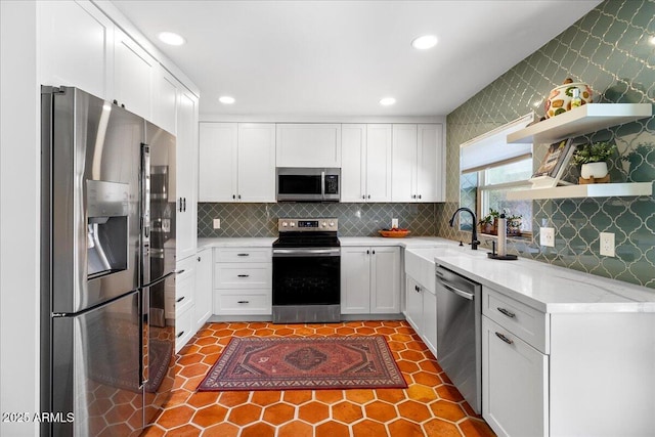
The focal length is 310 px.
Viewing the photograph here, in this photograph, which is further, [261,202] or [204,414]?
[261,202]

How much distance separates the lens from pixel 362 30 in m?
1.88

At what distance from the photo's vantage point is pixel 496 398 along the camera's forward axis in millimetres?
1571

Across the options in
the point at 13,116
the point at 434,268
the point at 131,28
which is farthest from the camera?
the point at 434,268

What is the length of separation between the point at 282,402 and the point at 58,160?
1789 mm

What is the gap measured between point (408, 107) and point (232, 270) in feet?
8.50

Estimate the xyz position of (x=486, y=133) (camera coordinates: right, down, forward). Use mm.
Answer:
(1415, -755, 2738)

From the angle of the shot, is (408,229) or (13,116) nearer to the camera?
(13,116)

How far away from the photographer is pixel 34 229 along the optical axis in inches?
47.3

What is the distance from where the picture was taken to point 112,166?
54.6 inches

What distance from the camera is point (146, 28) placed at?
1.88 meters

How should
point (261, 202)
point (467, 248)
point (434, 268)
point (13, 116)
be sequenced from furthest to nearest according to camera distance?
1. point (261, 202)
2. point (467, 248)
3. point (434, 268)
4. point (13, 116)

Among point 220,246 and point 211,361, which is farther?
point 220,246

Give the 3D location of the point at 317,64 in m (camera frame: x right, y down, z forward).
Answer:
(-0.07, -1.17, 2.34)

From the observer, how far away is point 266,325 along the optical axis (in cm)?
327

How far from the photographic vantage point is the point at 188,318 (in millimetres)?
2668

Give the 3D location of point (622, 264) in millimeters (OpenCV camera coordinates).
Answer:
(1462, 228, 1525)

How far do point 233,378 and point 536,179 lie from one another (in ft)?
7.93

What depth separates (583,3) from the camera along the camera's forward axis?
1629 mm

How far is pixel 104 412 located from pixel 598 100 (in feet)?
9.45

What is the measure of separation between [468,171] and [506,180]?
0.54 m

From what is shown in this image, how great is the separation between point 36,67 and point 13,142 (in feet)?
1.02

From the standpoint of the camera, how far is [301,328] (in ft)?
10.5
